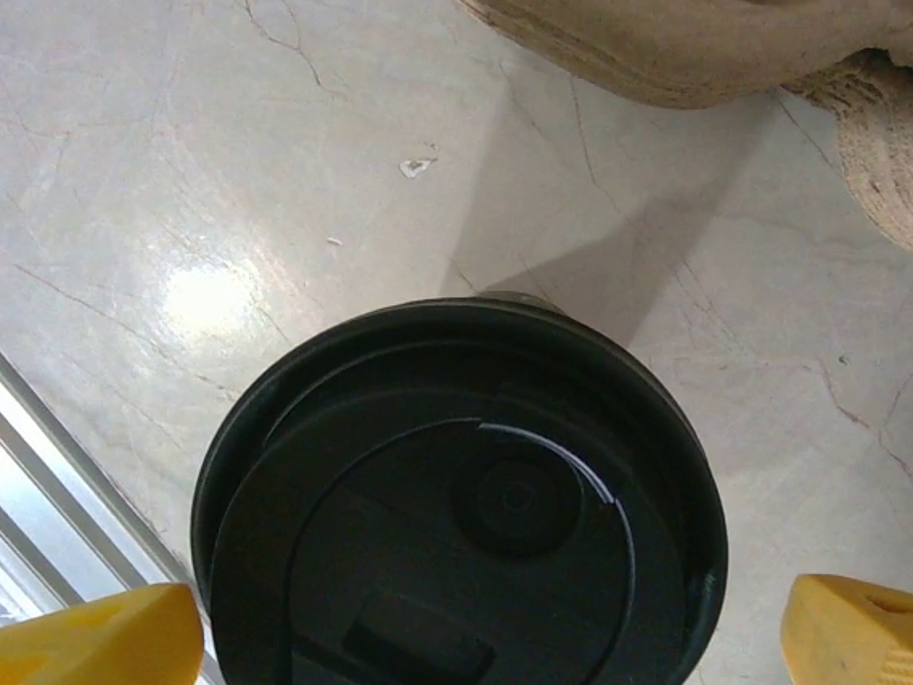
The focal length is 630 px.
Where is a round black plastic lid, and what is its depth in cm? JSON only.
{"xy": [460, 533], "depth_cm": 9.0}
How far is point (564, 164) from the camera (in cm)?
19.0
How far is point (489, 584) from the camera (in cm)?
9.2
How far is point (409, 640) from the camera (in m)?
0.095
